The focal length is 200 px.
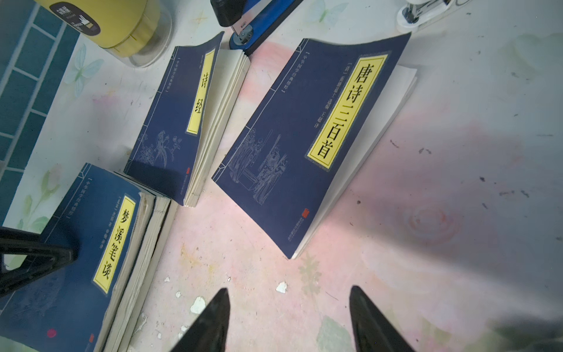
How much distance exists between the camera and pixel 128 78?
0.341 metres

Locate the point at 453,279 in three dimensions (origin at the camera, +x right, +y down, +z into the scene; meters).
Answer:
(0.133, 0.072, 0.152)

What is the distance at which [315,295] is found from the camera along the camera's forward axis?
182mm

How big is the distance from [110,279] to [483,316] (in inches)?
13.07

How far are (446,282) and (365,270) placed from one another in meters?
0.058

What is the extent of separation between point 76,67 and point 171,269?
0.453 meters

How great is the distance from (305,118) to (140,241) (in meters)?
0.218

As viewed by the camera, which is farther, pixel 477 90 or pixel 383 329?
pixel 477 90

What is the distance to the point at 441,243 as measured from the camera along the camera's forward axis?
15.9cm

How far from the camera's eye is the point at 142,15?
0.904 ft

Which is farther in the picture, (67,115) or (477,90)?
(67,115)

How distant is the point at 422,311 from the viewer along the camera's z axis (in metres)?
0.155

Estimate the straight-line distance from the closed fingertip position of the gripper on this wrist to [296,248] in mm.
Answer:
82

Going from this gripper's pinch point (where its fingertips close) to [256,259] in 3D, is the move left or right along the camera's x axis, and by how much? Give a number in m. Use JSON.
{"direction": "left", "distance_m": 0.027}

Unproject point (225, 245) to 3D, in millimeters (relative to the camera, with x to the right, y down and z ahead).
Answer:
(-63, 70, 222)

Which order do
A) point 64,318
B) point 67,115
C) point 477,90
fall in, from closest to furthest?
1. point 477,90
2. point 64,318
3. point 67,115

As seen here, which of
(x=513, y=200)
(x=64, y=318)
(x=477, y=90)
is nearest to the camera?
(x=513, y=200)

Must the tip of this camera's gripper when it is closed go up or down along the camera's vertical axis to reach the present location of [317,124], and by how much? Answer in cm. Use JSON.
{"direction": "up", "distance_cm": 10.2}

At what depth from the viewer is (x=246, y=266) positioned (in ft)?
0.687

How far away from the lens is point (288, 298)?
19.0 cm

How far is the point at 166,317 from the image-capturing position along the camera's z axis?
229 mm

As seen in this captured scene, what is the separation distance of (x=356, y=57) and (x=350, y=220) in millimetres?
147

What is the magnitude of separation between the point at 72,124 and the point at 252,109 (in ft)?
1.227

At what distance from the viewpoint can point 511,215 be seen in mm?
148

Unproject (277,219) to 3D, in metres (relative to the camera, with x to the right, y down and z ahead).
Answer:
(-0.004, 0.037, 0.194)

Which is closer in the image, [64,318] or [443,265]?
[443,265]

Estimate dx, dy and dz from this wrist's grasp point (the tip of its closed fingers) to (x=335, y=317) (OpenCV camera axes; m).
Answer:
(0.047, 0.063, 0.079)
